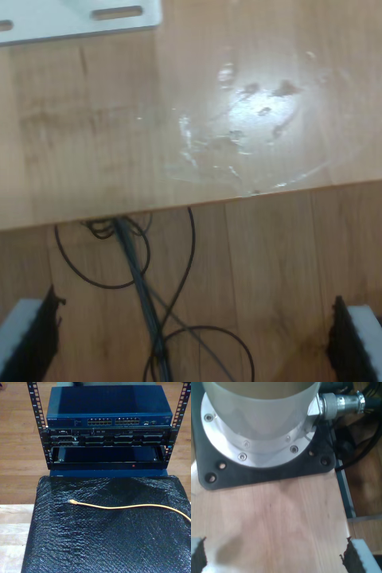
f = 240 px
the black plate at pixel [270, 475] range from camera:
0.260 m
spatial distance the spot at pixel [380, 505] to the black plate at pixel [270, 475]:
0.896 m
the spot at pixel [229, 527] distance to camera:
0.249 m
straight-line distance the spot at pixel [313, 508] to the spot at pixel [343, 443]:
0.079 m
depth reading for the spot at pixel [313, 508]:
0.264 m
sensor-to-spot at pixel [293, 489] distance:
0.265 m
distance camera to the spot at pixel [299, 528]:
0.258 m
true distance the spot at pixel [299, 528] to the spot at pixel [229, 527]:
0.073 m
